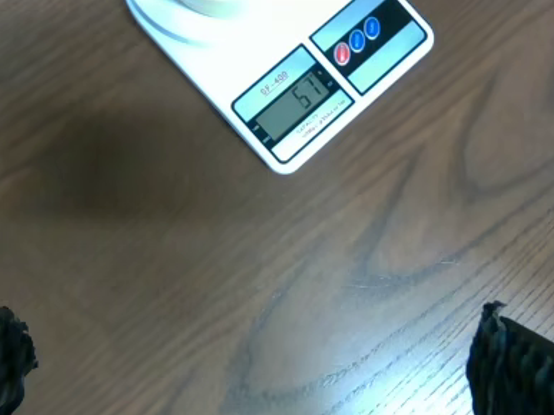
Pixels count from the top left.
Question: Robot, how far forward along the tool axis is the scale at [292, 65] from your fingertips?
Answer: Around 25.2cm.

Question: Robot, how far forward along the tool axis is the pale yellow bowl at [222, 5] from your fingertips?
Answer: Around 23.3cm.

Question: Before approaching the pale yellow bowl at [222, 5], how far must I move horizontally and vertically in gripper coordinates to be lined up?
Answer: Left by 1.8cm; up by 4.2cm.

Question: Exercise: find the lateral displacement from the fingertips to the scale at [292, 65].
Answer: Right by 2.8cm.

